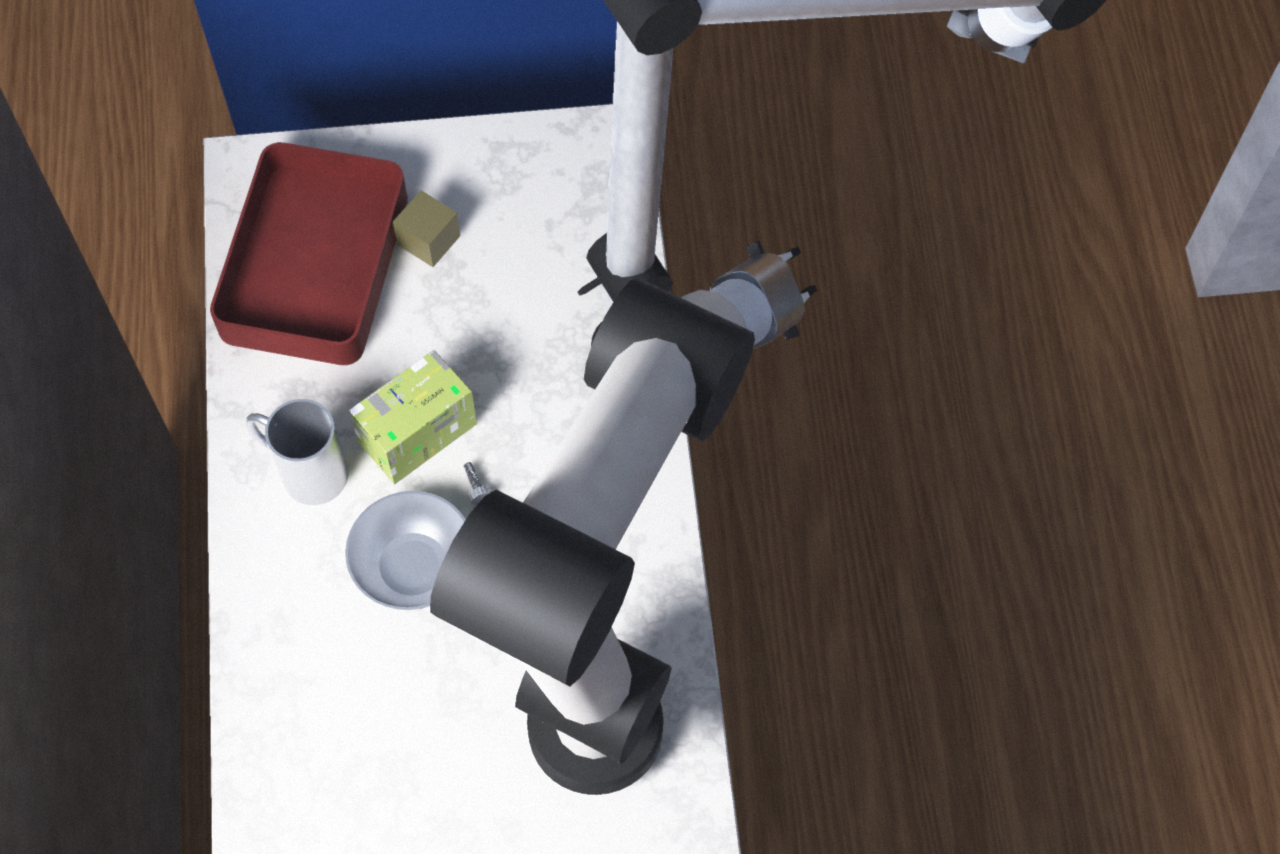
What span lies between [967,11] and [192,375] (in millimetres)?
1601

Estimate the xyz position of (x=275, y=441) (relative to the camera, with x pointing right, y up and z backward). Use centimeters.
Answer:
(-37.5, -1.5, -203.6)

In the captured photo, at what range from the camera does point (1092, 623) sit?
2926 millimetres

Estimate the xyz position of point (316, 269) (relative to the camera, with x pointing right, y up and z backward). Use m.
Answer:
(-0.360, 0.175, -2.202)

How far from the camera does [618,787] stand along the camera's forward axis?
1.939 meters

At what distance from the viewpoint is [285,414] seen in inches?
79.67

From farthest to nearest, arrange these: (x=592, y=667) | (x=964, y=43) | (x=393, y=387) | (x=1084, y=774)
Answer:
(x=964, y=43)
(x=1084, y=774)
(x=393, y=387)
(x=592, y=667)

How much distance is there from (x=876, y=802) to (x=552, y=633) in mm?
1541

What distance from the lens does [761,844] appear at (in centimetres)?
278.3

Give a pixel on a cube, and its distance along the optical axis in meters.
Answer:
(427, 228), 2.171 meters

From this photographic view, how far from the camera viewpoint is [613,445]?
59.69 inches

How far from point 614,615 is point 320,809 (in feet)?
2.036

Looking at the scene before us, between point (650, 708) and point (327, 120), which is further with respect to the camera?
point (327, 120)

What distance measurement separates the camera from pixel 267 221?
2.228 meters

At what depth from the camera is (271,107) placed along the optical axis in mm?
2579

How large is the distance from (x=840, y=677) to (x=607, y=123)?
3.245 feet

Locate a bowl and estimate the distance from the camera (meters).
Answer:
[401,547], 2.060 meters

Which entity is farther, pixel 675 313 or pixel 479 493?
pixel 479 493

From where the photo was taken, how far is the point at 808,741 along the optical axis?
284.7 cm
